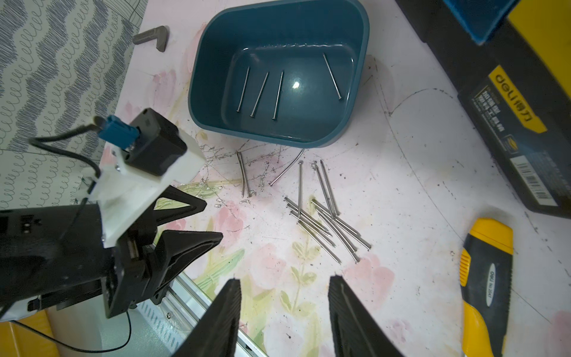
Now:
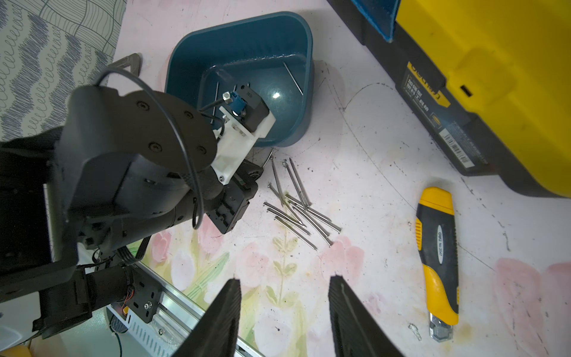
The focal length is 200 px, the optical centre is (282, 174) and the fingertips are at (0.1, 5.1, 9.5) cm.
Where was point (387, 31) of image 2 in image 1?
[482, 30]
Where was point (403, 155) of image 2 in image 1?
[455, 175]
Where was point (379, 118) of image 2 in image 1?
[431, 129]
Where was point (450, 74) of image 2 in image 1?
out of view
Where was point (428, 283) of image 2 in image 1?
[469, 323]
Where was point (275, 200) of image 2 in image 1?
[299, 203]
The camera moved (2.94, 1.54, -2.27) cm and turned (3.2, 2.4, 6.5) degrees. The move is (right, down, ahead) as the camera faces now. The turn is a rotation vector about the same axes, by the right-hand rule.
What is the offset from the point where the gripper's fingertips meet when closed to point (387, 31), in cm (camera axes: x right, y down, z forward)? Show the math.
In image 1: (482, 30)
Lens distortion: small
Corrected for the turn = (482, 30) rotated by (-3.2, -2.4, -6.5) degrees = (443, 32)
Parallax in x = 443 − 387 = 56 px
Pixels from centre = 443 − 282 = 161 px
Depth = (focal length × move right − pixels from centre × move ahead) / parallax = (200 × 2.94 − 161 × (-2.27)) / 56 = (588 − (-365.47)) / 56 = 953.47 / 56 = 17.0 cm
Right of the camera ≈ 8.9 cm
Down from the camera ≈ -11.4 cm
Offset = (right, down, depth) − fingertips = (8.9, -11.4, 17.0) − (0.1, 5.1, 9.5) = (8.8, -16.5, 7.5) cm
Would closing now pinch that exact spot? no
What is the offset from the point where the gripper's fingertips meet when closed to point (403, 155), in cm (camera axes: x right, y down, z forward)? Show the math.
In image 1: (455, 175)
Lens distortion: small
Corrected for the turn = (455, 175) rotated by (-3.2, -2.4, -6.5) degrees = (440, 167)
Parallax in x = 440 − 403 = 37 px
Pixels from centre = 440 − 282 = 158 px
Depth = (focal length × move right − pixels from centre × move ahead) / parallax = (200 × 2.94 − 158 × (-2.27)) / 37 = (588 − (-358.66)) / 37 = 946.66 / 37 = 25.6 cm
Right of the camera = (x − centre x) × depth / focal length = (403 − 282) × 25.6 / 200 = 15.5 cm
Down from the camera = (y − centre y) × depth / focal length = (155 − 174) × 25.6 / 200 = -2.4 cm
Offset = (right, down, depth) − fingertips = (15.5, -2.4, 25.6) − (0.1, 5.1, 9.5) = (15.4, -7.5, 16.1) cm
Would closing now pinch that exact spot? no
